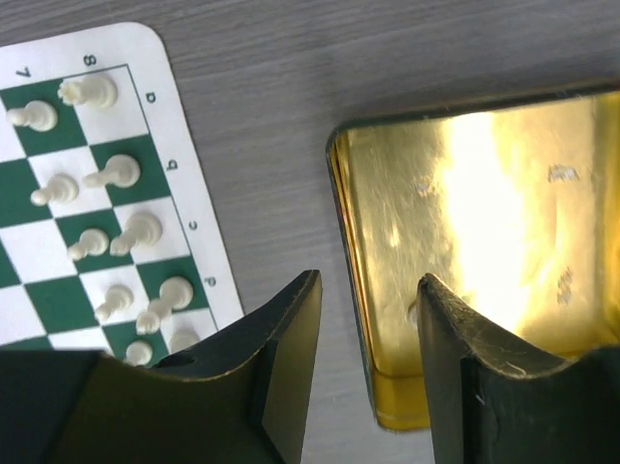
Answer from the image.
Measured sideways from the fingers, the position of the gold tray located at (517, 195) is 3.4 in right.
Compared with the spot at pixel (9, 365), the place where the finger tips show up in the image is higher.
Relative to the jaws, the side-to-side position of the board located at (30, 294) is 8.4 in left.
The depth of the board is 10.6 in.
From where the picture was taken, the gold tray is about 9.9 in away.
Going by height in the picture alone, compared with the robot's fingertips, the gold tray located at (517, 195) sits higher.
